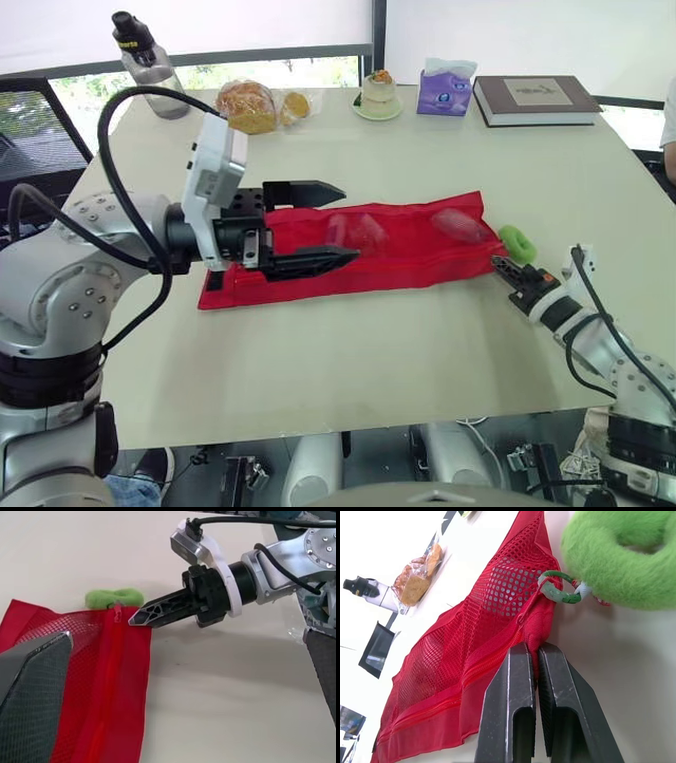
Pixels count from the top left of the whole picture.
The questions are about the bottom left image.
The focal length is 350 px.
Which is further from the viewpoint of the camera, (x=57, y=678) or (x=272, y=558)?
(x=272, y=558)

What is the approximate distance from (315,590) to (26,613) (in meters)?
0.32

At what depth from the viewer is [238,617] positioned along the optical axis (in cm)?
43.2

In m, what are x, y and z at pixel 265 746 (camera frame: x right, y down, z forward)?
(0.083, 0.094, 0.306)

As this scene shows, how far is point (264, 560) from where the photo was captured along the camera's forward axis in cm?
34.4

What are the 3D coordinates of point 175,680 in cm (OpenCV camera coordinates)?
(0.8, 4.4, 35.4)

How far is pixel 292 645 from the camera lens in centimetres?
40.1

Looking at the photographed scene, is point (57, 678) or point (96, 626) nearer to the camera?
point (57, 678)

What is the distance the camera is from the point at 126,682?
0.33 meters

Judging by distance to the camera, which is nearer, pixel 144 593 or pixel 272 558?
pixel 272 558

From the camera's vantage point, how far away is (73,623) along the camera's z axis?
0.38 m

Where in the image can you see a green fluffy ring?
[113, 598]

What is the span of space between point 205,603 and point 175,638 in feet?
0.23

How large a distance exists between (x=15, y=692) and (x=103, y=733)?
234mm

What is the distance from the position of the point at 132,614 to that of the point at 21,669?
31.4 centimetres

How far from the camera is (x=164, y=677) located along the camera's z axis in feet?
1.16

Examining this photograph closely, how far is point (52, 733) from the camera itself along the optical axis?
0.09m

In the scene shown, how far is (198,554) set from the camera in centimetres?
35.2
